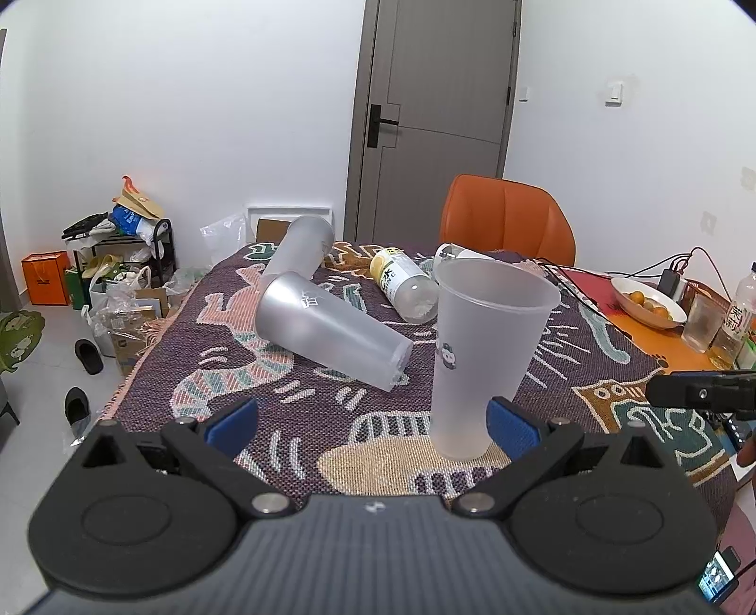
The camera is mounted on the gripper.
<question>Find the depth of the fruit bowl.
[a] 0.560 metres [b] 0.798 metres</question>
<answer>[a] 0.560 metres</answer>
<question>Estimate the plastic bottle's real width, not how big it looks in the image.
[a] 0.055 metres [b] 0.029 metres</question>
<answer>[a] 0.055 metres</answer>
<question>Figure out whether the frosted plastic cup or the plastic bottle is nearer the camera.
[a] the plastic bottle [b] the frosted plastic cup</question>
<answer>[b] the frosted plastic cup</answer>
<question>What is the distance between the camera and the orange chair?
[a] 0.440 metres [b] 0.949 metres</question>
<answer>[b] 0.949 metres</answer>
